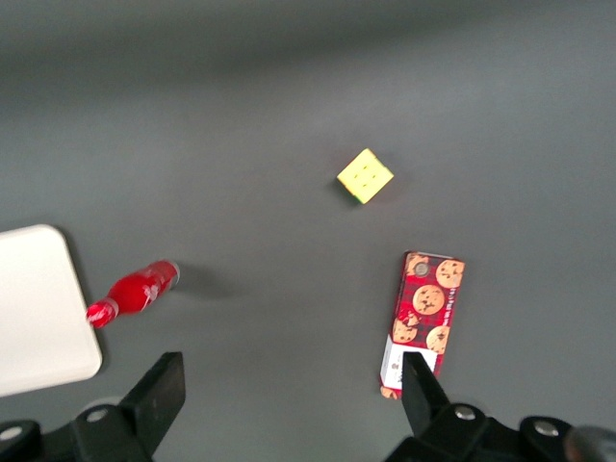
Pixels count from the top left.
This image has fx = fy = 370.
### The arm must reach the bottle @ (138, 289), starting from the cube @ (364, 175); which direction across the image is that, left or right?
Left

### Moving from the cube @ (364, 175) to the bottle @ (138, 289), does the horizontal pixel coordinate increase?
No

### If a scanner read this picture from top to bottom, which of the cube @ (364, 175) or the bottle @ (138, 289) would get scanned first?
The cube

### In a NumPy image array indexed as img[row, col] with row 0 at the top, is the row index of the cube @ (364, 175) larger than that of the bottle @ (138, 289)?
No

